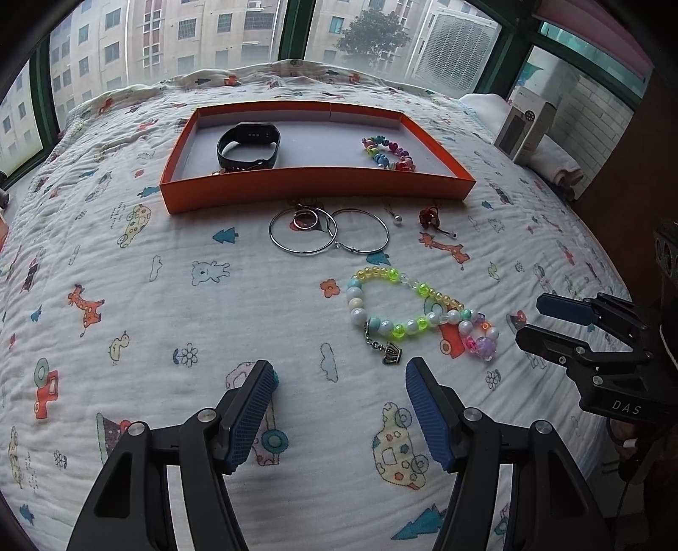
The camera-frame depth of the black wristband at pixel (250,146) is 239 mm.
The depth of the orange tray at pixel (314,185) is 196 mm.
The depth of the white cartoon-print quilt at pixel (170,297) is 137 mm.
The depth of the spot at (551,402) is 141 mm.
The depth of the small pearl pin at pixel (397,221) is 208 mm.
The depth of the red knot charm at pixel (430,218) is 213 mm.
